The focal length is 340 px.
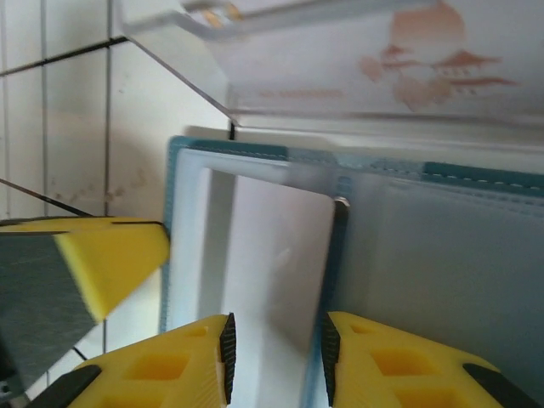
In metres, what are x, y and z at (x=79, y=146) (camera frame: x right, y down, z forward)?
(-0.123, -0.039, 0.213)

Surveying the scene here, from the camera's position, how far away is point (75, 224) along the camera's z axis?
0.141m

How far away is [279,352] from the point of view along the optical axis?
107mm

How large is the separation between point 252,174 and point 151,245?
0.182 feet

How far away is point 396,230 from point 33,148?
293 mm

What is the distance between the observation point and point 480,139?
0.250 ft

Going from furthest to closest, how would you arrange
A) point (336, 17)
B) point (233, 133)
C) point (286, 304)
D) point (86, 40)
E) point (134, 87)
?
point (86, 40)
point (134, 87)
point (233, 133)
point (286, 304)
point (336, 17)

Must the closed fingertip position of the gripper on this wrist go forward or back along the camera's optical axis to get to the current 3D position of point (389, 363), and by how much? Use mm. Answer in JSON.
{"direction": "back", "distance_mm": 23}

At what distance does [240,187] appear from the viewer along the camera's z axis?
113mm

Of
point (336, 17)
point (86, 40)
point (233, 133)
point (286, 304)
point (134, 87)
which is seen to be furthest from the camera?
point (86, 40)

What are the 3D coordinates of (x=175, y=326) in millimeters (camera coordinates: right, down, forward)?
(-39, 48, 136)

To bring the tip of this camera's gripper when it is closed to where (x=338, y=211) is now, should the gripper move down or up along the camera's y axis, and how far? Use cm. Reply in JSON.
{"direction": "up", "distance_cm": 3.3}

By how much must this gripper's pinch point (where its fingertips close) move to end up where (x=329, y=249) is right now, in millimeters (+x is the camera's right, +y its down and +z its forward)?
(14, -23, 2)

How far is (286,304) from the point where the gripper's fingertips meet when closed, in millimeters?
12

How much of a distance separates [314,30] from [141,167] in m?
0.124

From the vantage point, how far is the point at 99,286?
121 millimetres

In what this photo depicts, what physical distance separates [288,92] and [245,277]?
6.1 centimetres

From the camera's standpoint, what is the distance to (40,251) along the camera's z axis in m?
0.116

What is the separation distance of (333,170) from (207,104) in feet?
0.210

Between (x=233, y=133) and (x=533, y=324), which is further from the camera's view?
(x=233, y=133)

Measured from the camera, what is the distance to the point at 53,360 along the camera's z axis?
0.393 ft

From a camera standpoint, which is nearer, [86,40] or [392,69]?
[392,69]

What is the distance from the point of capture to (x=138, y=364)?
6.7 centimetres

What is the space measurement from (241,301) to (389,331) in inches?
2.13

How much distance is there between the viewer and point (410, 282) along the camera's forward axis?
0.289ft

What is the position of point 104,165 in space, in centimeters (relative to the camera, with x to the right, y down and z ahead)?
(-9.7, -2.4, 19.3)

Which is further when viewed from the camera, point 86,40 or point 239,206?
point 86,40
